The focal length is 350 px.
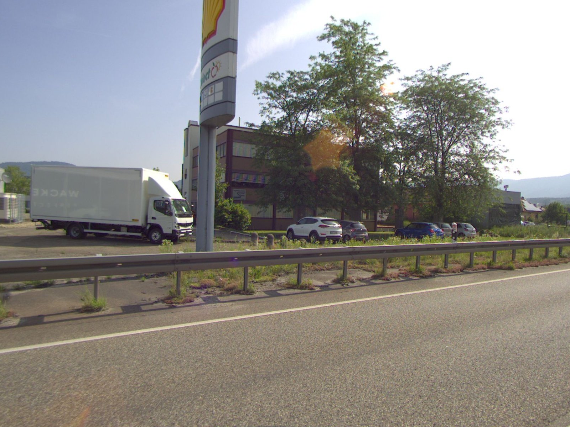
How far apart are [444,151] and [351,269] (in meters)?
33.7

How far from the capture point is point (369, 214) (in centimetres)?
4494

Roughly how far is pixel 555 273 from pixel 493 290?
4146mm

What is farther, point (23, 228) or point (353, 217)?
point (353, 217)

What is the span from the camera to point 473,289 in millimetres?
7601

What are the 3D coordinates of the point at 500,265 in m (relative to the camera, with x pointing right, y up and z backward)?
(6.78, -1.58, -11.27)

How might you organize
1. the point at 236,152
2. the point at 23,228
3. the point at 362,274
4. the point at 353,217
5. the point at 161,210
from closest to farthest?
the point at 362,274 → the point at 161,210 → the point at 23,228 → the point at 353,217 → the point at 236,152

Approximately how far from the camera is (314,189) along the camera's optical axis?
27.2 m

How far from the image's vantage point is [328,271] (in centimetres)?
932

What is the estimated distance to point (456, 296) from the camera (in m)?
6.90

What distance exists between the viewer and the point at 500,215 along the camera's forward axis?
4434cm

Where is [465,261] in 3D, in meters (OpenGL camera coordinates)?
(5.72, -1.45, -11.31)

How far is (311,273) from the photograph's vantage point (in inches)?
346

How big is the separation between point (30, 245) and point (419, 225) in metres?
26.0

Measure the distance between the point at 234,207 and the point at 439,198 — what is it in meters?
21.3

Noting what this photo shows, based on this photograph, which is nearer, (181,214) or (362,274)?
(362,274)

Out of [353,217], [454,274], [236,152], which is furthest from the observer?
[236,152]

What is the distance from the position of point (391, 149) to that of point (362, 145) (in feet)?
7.87

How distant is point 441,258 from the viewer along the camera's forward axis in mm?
10601

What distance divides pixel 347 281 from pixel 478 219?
138 feet

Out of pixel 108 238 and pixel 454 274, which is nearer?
pixel 454 274

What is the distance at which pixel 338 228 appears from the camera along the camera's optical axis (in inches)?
866

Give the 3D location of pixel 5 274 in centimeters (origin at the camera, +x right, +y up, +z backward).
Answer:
(-374, -78, -456)
